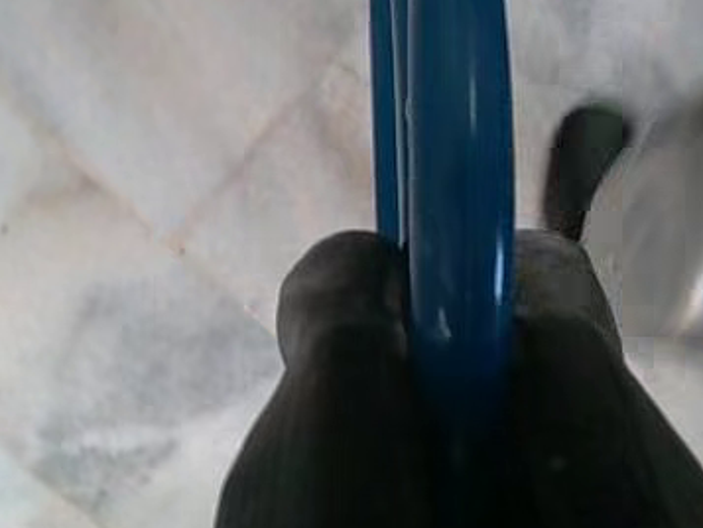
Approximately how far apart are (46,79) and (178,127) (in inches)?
4.41

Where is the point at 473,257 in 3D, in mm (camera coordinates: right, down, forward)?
(10, -1, 65)

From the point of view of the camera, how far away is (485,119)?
0.213ft

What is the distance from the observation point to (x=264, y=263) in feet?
2.149

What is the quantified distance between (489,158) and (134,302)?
63.2 centimetres

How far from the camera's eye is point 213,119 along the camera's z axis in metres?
0.622

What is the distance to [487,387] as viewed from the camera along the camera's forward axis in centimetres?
6.6

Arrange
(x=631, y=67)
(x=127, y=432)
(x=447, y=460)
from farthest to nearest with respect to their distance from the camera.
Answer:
(x=127, y=432)
(x=631, y=67)
(x=447, y=460)

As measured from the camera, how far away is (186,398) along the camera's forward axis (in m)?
0.672

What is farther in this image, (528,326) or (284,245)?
(284,245)

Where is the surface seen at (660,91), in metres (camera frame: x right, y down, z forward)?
(0.229, -0.127, 0.572)

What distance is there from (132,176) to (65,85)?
0.088 metres

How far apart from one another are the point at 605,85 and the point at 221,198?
1.020 feet

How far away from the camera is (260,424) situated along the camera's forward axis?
0.222 feet

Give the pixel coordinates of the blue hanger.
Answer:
(446,44)

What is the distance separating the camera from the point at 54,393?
2.244 feet

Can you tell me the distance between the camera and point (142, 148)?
2.096 ft

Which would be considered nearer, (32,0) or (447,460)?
(447,460)
